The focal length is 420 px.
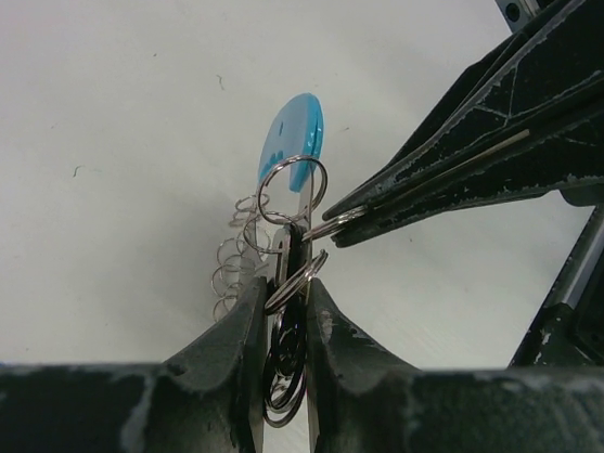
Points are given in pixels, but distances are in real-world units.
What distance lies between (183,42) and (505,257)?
1.049 feet

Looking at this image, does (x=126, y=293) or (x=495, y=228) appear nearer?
(x=126, y=293)

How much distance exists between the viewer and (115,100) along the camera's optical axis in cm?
31.7

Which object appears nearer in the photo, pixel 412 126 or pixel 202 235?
pixel 202 235

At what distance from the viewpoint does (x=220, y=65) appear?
35.8cm

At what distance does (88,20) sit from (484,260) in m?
0.38

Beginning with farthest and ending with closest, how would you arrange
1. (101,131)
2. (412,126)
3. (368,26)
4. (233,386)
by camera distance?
(368,26), (412,126), (101,131), (233,386)

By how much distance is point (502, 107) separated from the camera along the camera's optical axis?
0.318ft

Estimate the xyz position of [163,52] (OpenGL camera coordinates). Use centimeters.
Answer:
(-11.6, 14.5, -34.9)

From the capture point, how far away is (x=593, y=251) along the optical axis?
358 millimetres

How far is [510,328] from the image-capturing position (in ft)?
1.00

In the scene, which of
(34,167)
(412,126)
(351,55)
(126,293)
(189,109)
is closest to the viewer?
(126,293)

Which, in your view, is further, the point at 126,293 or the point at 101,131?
the point at 101,131

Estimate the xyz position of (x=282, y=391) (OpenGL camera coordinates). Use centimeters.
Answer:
(-0.6, -4.8, -12.3)

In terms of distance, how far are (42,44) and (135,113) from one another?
0.315ft

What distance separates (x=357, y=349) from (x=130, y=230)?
0.23 meters

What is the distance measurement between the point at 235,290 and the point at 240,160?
0.10 m

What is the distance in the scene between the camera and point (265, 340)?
126mm

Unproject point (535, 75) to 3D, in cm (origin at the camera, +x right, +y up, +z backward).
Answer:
(5.0, 3.3, -9.2)

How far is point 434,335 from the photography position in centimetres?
28.9

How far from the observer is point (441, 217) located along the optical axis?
1.109ft

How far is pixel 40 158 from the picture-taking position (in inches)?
11.04

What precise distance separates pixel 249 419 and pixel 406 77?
15.02 inches
